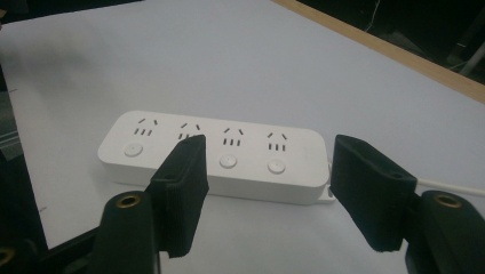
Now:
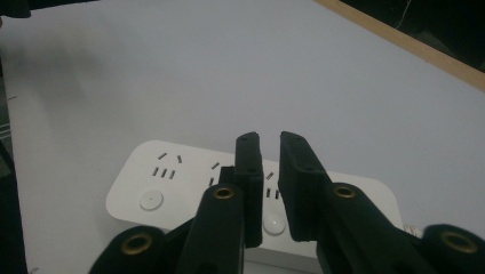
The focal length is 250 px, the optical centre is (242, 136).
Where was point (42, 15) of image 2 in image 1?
[32, 24]
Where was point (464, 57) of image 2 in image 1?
[430, 53]
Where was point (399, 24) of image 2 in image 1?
[370, 26]
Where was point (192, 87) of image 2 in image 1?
[168, 75]
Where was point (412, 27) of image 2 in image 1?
[382, 28]
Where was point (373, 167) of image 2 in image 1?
[316, 128]
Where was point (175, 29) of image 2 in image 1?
[153, 30]
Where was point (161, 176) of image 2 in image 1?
[141, 134]
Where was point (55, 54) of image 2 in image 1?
[47, 54]
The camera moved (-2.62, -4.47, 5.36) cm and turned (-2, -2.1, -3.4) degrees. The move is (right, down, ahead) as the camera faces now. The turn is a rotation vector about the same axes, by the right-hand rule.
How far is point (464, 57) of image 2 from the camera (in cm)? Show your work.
Same point in image 1: (430, 53)
Lens distortion: small
Corrected for the turn = (430, 53) rotated by (2, 2.1, 3.4) degrees = (452, 53)
Shift in x = 452 - 464 = -12 px
Pixels from centre = 452 - 242 = 210 px
Depth = (focal length × move right - pixels from centre × move ahead) / shift = (250 × (-2.62) - 210 × 5.36) / (-12) = (-655 - 1125.6) / (-12) = -1780.6 / (-12) = 148.4 cm
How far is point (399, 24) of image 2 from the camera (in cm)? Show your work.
Same point in image 1: (370, 26)
Lens distortion: small
Corrected for the turn = (370, 26) rotated by (2, 2.1, 3.4) degrees = (391, 21)
Shift in x = 391 - 399 = -8 px, too small to triangulate
Estimated depth ≈ 172.8 cm
